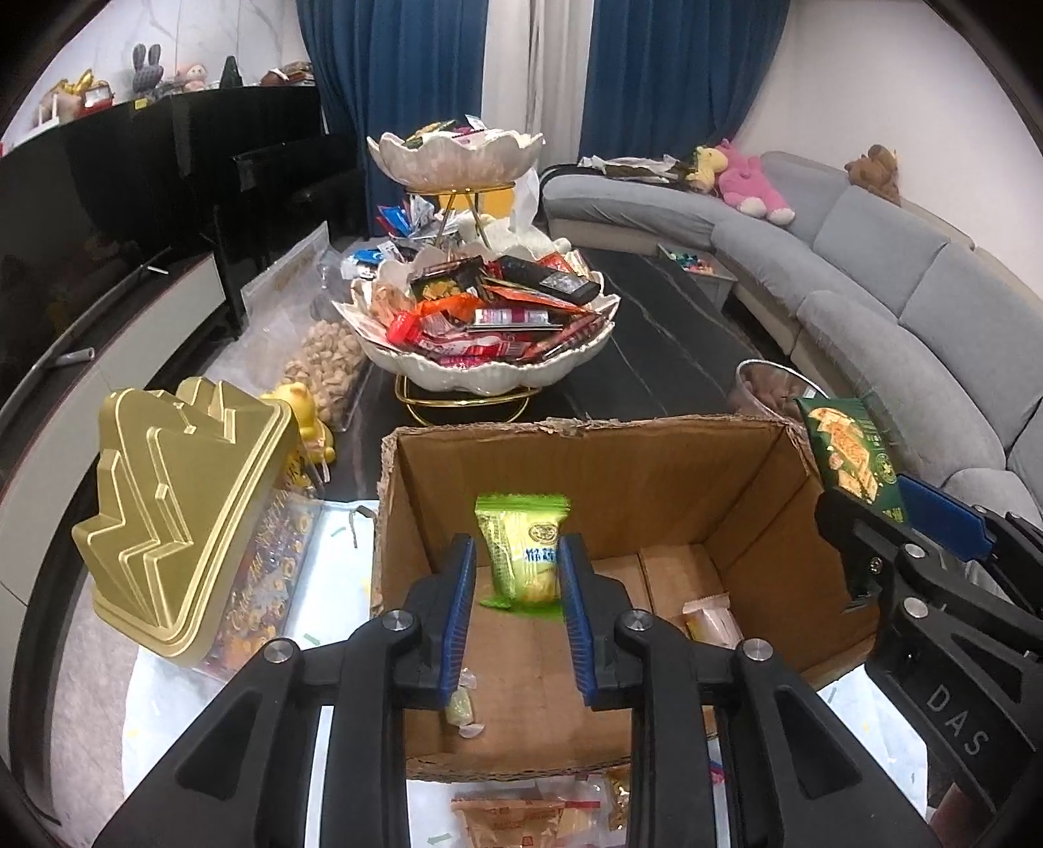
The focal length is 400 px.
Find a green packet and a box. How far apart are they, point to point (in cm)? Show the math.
Green packet: pixel (519, 525), depth ≈ 11.9 cm
Box: pixel (690, 507), depth ≈ 25.6 cm
Offset in the image plane ≈ 12.0 cm
Depth offset = 25.6 - 11.9 = 13.7 cm
Distance = √(offset in the image plane² + depth offset²) = √(12.0² + 13.7²) = 18.2 cm
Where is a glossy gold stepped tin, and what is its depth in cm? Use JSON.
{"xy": [190, 466], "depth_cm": 18.0}
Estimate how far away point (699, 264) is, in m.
1.440
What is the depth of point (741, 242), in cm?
122.6
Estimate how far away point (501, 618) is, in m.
0.261
